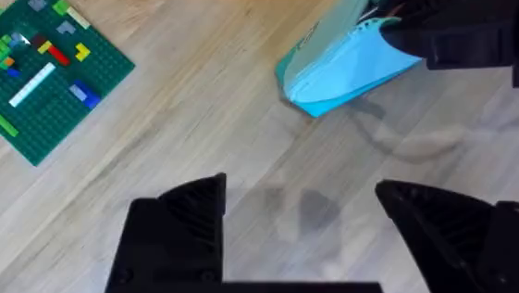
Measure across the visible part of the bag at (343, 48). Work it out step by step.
Actual size ≈ 12.4 cm
Opposite edges: (280, 84), (398, 19)
Size in pixels = √((398 − 280)² + (84 − 19)²) = 135 px
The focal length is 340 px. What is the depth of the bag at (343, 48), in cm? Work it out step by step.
Distance from the camera = focal length × actual size ÷ size in pixels = 340 × 12.4 ÷ 135 = 31.2 cm
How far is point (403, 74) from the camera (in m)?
0.405
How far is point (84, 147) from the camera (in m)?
0.383
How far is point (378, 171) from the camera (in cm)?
38.5
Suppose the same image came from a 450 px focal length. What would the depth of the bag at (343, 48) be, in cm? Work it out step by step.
Distance from the camera = focal length × actual size ÷ size in pixels = 450 × 12.4 ÷ 135 = 41.3 cm
